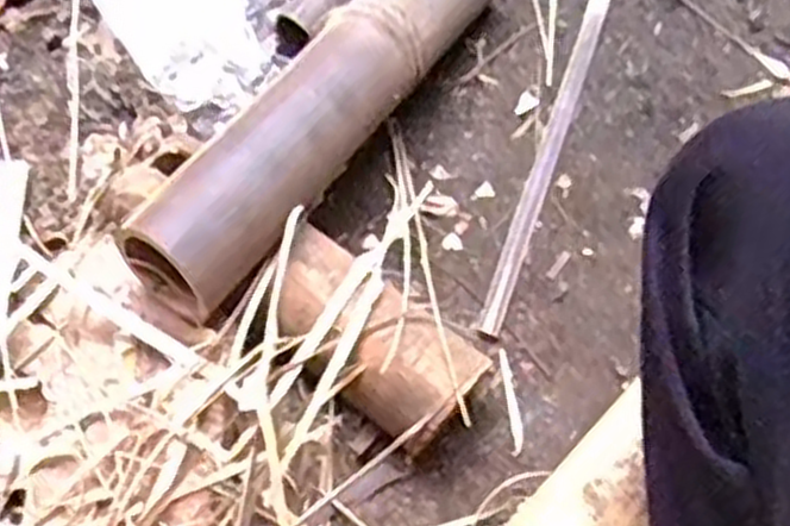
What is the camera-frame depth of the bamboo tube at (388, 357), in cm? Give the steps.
Opposite edges: (285, 270), (456, 410)
Actual span across the line of sight ≈ 15.4 cm
Span in pixels = √((456 - 285)² + (410 - 270)²) = 221 px
Focal length ≈ 960 px
Depth = focal length × actual span / span in pixels = 960 × 15.4 / 221 = 66.9 cm
